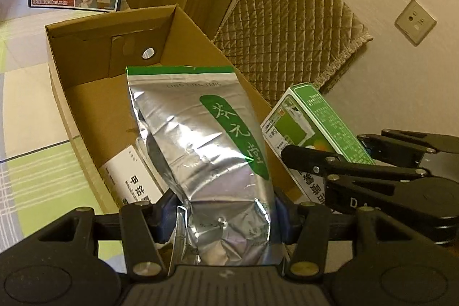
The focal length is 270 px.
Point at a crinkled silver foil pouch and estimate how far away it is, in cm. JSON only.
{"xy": [200, 132], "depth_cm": 13.3}
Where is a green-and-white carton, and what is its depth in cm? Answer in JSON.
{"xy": [302, 119], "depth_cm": 20.2}
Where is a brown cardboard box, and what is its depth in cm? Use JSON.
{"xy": [91, 51], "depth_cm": 35.8}
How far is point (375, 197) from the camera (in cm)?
11.8
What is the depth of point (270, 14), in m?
0.762
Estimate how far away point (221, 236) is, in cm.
11.7
